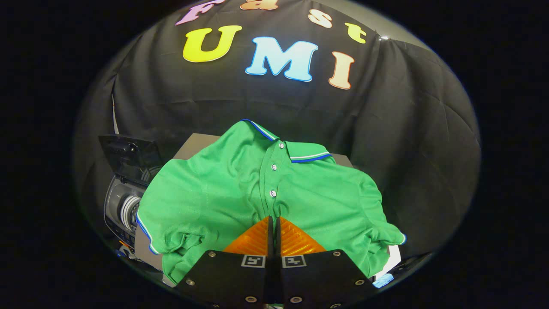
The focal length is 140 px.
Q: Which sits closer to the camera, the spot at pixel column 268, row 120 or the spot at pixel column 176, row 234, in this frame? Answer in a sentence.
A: It's the spot at pixel column 176, row 234.
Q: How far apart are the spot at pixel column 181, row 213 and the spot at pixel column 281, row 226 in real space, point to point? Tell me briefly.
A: Around 0.124 meters, point to point.
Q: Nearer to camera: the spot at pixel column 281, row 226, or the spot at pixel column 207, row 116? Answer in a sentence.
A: The spot at pixel column 281, row 226 is the nearer one.
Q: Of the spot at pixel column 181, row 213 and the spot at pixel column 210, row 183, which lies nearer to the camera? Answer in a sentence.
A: The spot at pixel column 181, row 213 is nearer.
